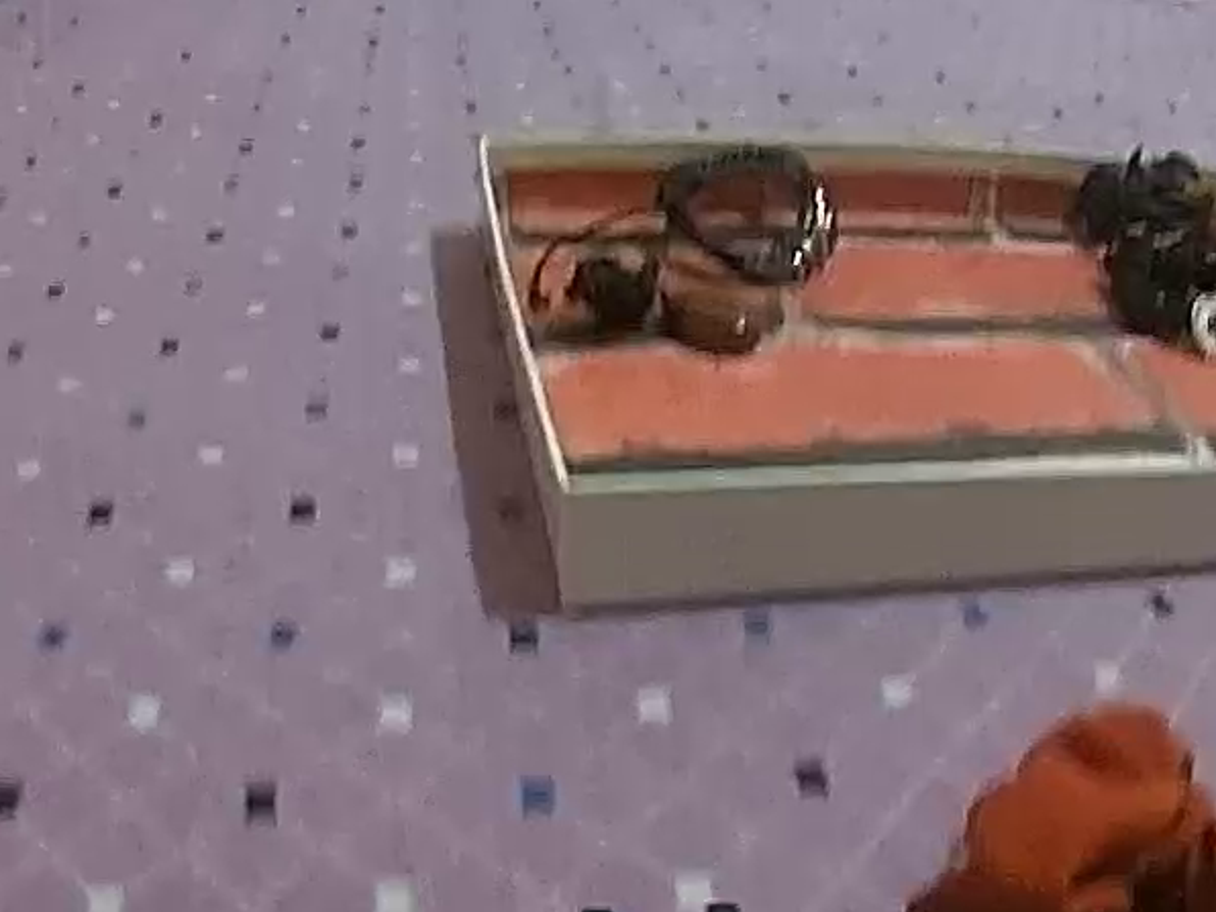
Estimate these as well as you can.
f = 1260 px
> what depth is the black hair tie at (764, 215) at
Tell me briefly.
It's roughly 45.8 centimetres from the lens.
